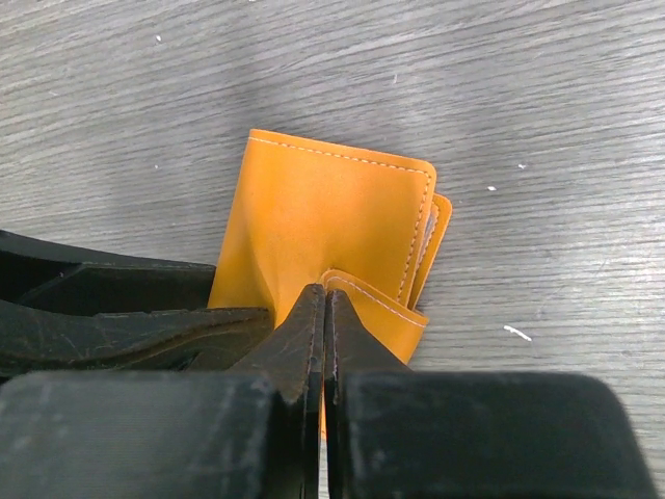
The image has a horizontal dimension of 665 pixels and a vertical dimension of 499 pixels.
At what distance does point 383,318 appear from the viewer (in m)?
0.151

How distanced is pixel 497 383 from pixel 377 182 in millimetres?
120

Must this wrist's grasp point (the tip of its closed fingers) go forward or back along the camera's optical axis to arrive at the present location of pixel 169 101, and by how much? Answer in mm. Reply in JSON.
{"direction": "forward", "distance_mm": 39}

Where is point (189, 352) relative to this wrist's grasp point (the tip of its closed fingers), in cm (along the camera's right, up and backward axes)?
(-3.9, -1.3, 2.0)

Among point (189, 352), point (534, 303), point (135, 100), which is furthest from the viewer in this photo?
point (135, 100)

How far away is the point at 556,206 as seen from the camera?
0.484ft

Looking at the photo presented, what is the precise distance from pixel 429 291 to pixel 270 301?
5.8 cm

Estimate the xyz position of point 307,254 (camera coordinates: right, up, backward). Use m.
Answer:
(-0.009, -0.002, -0.158)

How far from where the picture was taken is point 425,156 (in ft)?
0.521

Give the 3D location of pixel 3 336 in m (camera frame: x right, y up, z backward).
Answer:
(-0.055, -0.014, -0.074)

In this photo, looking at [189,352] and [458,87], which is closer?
[189,352]

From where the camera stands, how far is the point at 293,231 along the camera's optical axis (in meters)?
0.159

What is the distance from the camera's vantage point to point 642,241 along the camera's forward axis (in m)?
0.141

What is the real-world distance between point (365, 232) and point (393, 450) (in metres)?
0.123

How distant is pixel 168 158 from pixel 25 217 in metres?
0.089

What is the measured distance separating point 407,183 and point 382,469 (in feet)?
0.409

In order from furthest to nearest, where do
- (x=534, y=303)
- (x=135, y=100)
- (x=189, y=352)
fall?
(x=135, y=100) → (x=534, y=303) → (x=189, y=352)

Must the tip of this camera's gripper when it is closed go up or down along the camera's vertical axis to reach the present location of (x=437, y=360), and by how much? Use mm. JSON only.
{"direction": "down", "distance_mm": 23}

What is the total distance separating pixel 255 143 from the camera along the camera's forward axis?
0.161 meters

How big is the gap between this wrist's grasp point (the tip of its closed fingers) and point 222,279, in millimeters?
43

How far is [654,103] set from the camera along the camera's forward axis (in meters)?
0.136

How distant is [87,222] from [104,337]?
12.7 cm

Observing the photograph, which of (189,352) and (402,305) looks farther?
(402,305)

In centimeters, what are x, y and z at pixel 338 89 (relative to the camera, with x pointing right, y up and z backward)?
(0.2, 5.9, -16.6)

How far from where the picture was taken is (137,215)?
199mm

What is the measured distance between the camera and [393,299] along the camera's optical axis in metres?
0.152
